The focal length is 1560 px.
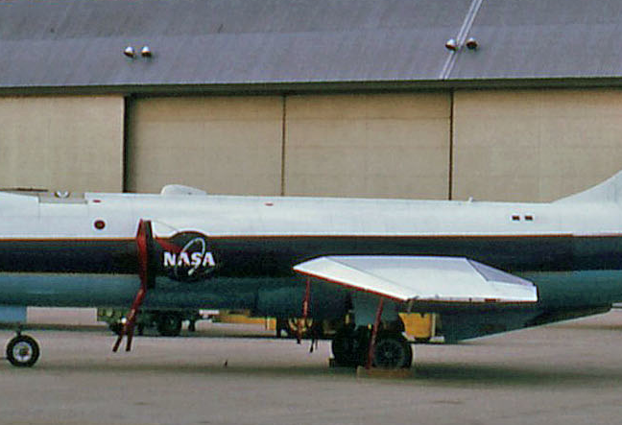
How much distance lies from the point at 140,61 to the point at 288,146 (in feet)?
20.5

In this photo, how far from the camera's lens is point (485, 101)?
174 feet

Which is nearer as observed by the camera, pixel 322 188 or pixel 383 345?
pixel 383 345

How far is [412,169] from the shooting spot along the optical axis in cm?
5396

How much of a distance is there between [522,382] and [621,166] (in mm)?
31243

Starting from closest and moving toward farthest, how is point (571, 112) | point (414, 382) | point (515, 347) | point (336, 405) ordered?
1. point (336, 405)
2. point (414, 382)
3. point (515, 347)
4. point (571, 112)

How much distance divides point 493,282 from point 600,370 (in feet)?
10.7

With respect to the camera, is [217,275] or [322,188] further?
[322,188]

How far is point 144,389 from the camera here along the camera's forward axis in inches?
736

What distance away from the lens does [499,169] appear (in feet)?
174

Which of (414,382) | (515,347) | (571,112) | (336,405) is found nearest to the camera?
(336,405)

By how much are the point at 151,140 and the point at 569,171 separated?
49.5ft

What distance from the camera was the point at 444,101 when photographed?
53692 millimetres

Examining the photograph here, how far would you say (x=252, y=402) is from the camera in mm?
17533

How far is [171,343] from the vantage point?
27918mm

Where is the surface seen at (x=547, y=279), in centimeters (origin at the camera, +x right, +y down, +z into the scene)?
(340, 97, 2281)

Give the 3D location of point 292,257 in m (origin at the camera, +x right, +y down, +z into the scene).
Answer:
(-0.27, 0.64, 22.10)

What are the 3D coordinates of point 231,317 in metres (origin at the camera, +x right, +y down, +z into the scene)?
(-1.52, 2.02, 30.06)

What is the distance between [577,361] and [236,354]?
548 cm

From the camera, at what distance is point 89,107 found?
5655cm

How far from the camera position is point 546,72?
5153 cm

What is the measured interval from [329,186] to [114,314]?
27.6 metres

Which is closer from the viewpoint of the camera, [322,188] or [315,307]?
[315,307]
